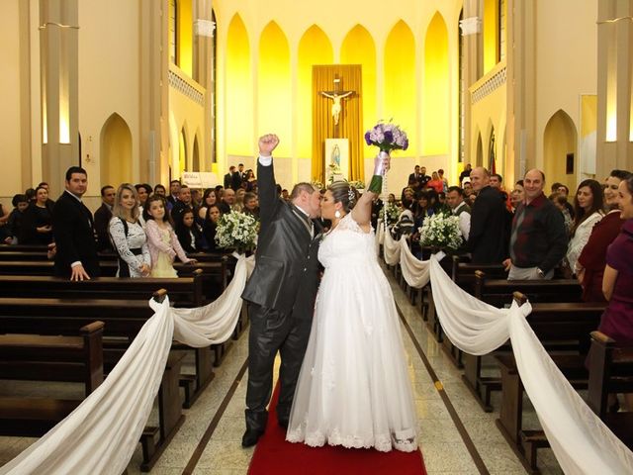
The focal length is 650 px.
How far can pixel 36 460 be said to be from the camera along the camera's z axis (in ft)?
8.47

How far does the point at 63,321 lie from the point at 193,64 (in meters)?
17.9

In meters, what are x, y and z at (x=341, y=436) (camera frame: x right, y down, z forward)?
(0.16, 1.28, 4.16)

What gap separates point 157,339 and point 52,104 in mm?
8859

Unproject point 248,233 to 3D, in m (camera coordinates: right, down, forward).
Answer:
(-0.82, -0.05, 7.90)

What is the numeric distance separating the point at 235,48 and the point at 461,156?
30.6 feet

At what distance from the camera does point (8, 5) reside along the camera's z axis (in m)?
12.4

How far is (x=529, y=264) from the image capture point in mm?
6270

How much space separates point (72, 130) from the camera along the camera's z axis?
38.1 feet

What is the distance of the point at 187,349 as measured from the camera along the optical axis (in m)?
6.80

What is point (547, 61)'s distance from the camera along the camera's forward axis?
14.5 meters

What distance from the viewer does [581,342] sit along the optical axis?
507cm

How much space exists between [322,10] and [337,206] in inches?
892

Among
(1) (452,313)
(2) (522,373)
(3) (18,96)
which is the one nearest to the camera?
(2) (522,373)

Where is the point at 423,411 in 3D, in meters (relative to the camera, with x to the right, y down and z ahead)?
(0.86, 1.38, 5.18)

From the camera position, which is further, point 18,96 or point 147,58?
point 147,58

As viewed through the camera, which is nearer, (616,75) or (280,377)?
(280,377)

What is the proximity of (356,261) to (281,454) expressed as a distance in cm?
136

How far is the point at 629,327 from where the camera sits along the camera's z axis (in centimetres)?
373

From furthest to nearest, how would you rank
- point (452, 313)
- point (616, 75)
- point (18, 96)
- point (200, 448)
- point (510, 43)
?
point (510, 43) > point (18, 96) > point (616, 75) > point (452, 313) > point (200, 448)

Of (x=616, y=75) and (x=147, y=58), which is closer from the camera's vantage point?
(x=616, y=75)

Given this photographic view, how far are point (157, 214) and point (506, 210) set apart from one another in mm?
3765

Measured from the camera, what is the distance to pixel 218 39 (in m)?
23.0
